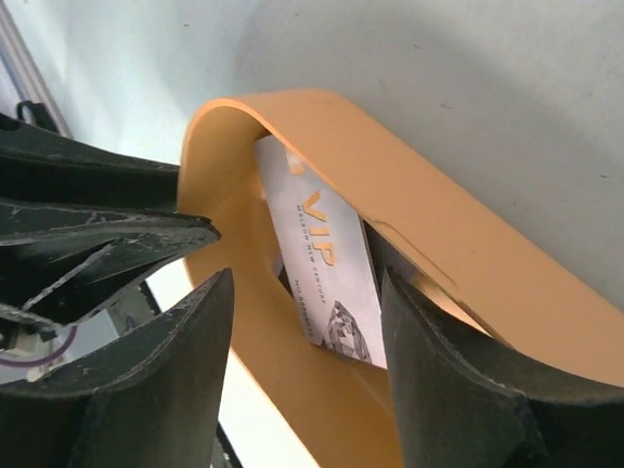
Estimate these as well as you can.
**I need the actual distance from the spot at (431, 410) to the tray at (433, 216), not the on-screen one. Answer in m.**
roughly 0.048 m

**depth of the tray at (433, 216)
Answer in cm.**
It's about 11.8 cm away.

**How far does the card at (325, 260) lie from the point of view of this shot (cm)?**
I'd estimate 16.4 cm.

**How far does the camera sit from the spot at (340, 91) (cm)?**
16.0 cm from the camera.

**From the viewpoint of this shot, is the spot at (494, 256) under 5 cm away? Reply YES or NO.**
NO

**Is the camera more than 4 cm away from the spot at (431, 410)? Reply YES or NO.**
YES

